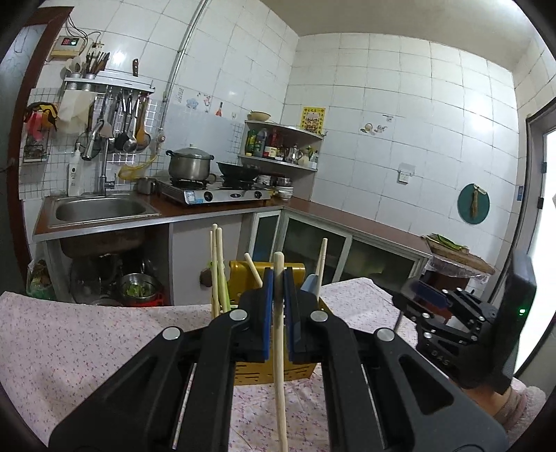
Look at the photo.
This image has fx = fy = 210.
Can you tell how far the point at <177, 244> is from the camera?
Maybe 96.4 cm.

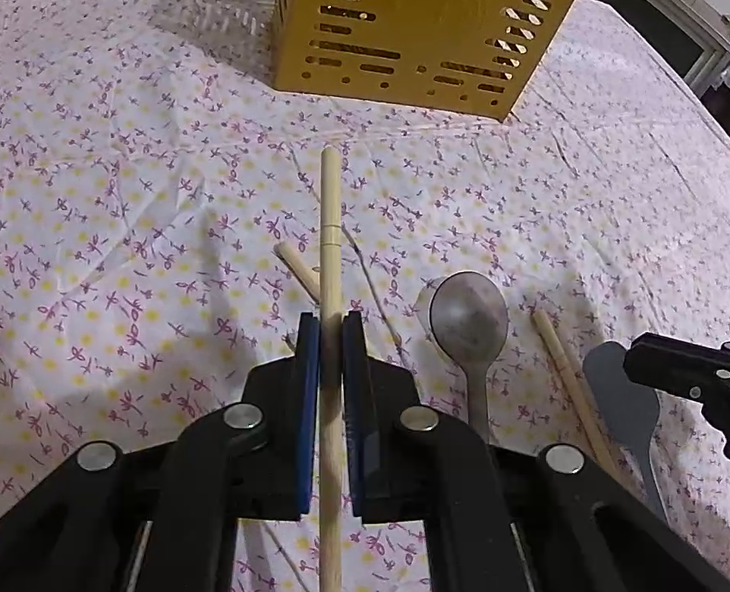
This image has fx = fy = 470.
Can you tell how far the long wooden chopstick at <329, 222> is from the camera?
Maybe 14.6 cm.

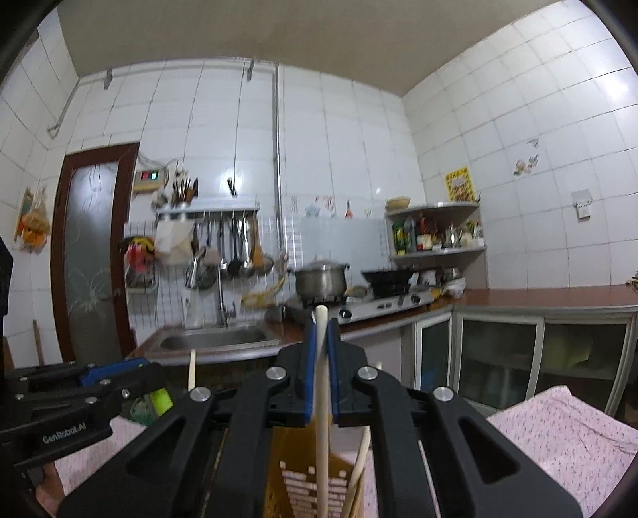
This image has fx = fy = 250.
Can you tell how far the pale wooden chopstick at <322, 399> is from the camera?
Maybe 10.4 cm.

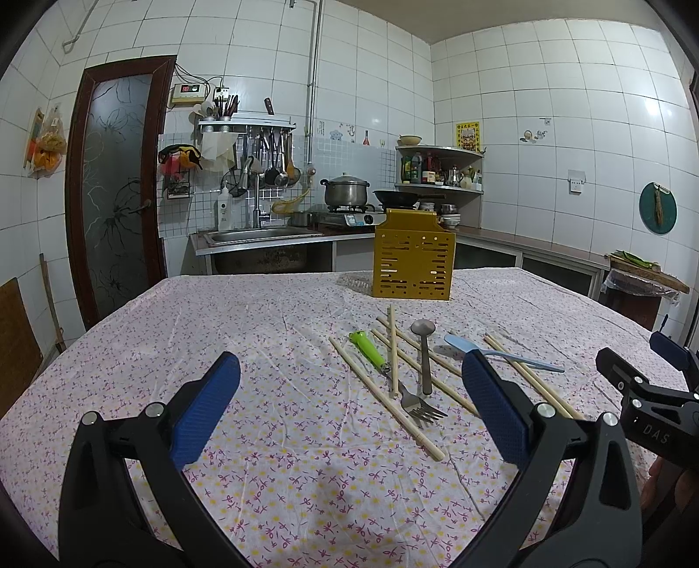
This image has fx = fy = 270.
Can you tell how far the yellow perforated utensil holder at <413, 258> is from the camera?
Maybe 48.9 cm.

